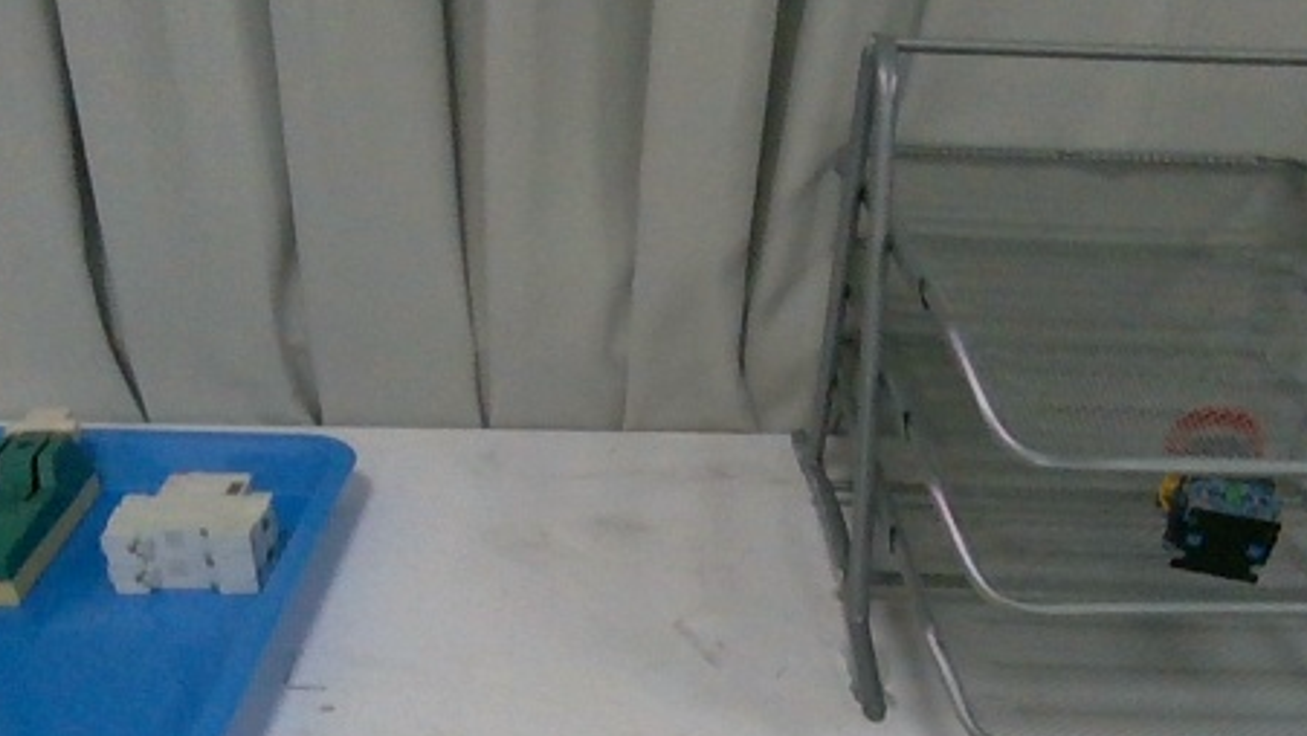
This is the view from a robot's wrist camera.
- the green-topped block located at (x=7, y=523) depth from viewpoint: 57.2 centimetres
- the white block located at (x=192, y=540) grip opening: 8.2 centimetres
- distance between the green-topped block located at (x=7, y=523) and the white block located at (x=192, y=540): 10.0 centimetres
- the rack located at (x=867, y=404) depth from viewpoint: 49.8 centimetres
